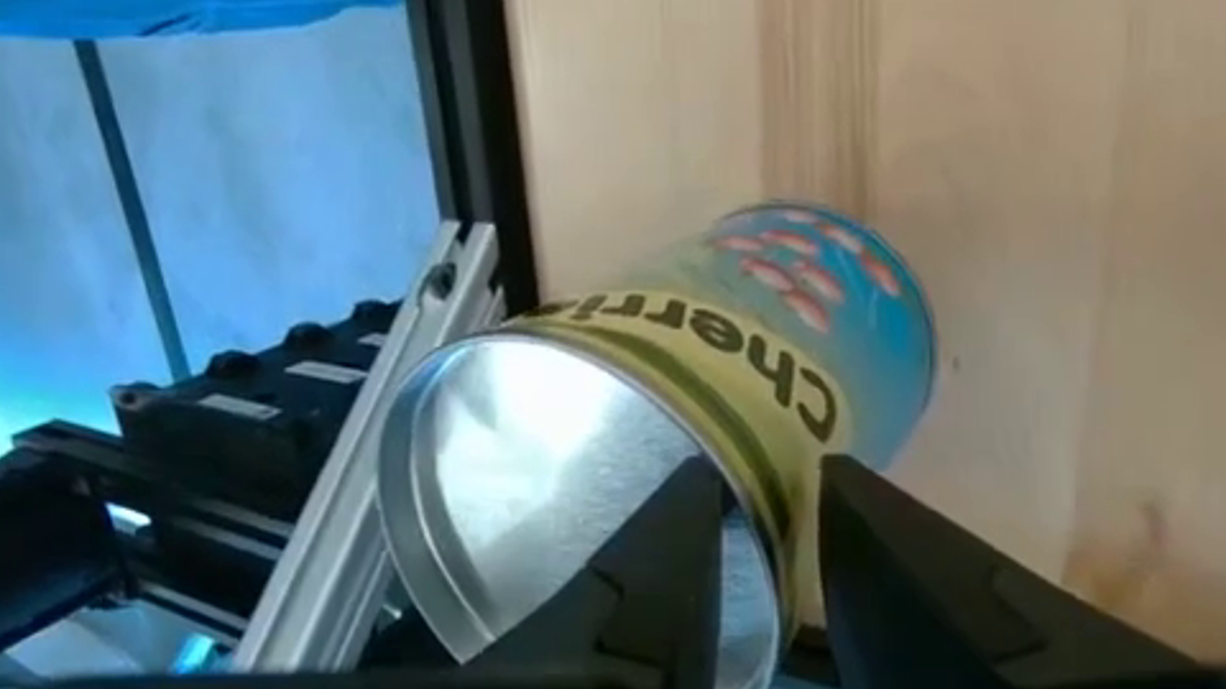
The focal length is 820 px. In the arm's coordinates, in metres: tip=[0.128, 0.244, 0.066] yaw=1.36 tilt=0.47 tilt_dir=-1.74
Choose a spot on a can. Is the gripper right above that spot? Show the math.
Can: at (744, 358)
Spot straight below the gripper: (782, 492)
Error right in the picture ≈ -0.010 m
Error up in the picture ≈ 0.013 m
Picture right, in the arm's axes = (cos(yaw), sin(yaw)) = (cos(1.36), sin(1.36)) = (0.209, 0.978)
Picture up, in the arm's axes = (-sin(yaw), cos(yaw)) = (-0.978, 0.209)
Move = error right * picture right + error up * picture up = -0.010 * (0.209, 0.978) + 0.013 * (-0.978, 0.209) = (-0.015, -0.007) m
Target = tip + move = (0.128, 0.244) + (-0.015, -0.007) = (0.113, 0.237) m
Length of the move = sqrt((-0.015)^2 + (-0.007)^2) = 0.017 m
Lined up (within 0.02 m)? 0.017 < 0.02, so yes
